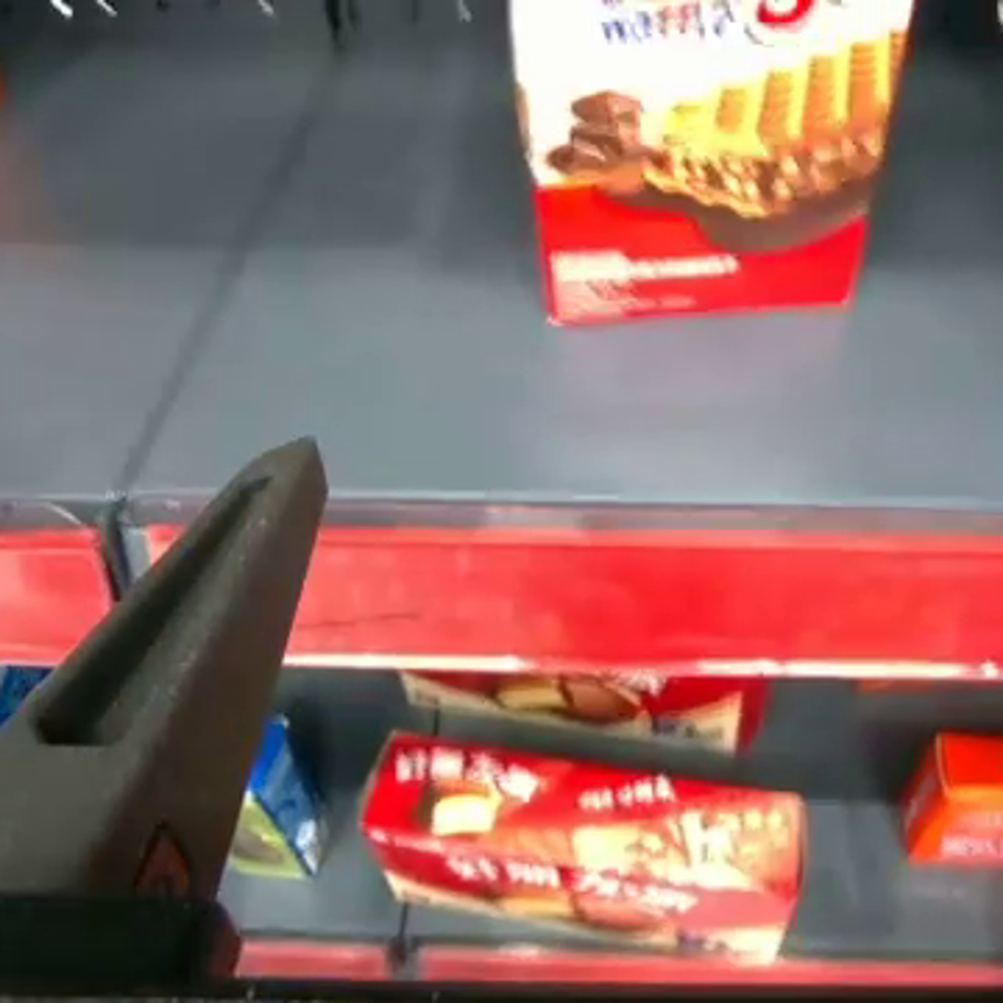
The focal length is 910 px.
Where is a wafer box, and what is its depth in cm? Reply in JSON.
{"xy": [703, 140], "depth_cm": 25.1}
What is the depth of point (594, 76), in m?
0.235
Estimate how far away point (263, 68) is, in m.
0.423
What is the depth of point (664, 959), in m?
0.551
